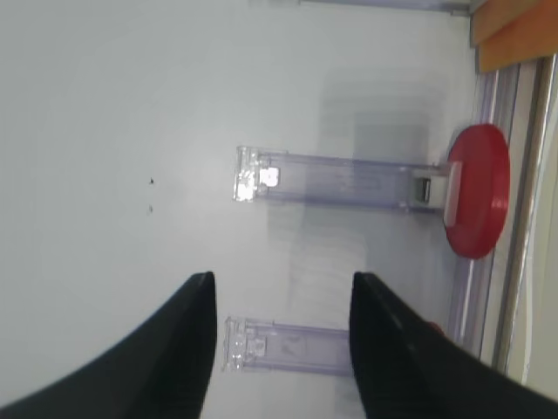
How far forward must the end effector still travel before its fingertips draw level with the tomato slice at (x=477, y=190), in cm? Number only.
12.8
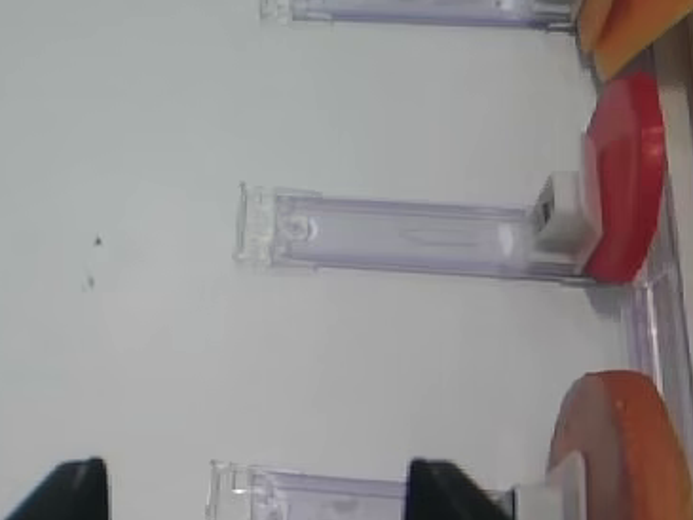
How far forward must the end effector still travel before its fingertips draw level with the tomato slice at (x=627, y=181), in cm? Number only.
22.8
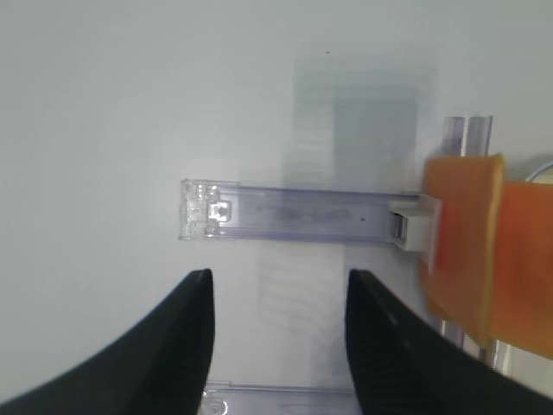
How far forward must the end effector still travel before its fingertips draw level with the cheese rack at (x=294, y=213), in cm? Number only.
15.1
